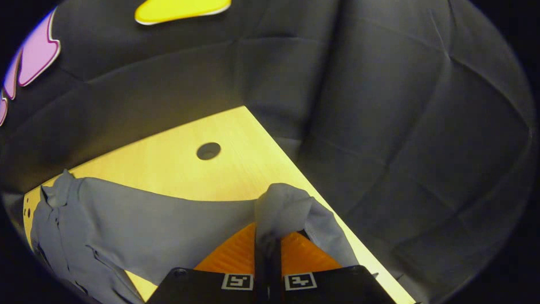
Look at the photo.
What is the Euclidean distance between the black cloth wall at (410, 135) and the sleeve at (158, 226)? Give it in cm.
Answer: 61.9 cm
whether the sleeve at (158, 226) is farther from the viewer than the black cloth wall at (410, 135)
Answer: no
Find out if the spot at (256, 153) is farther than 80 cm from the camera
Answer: no
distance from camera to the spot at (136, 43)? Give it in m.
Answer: 0.221 m
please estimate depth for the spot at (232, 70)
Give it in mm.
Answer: 407 mm
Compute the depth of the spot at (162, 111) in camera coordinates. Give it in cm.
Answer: 39.4 cm
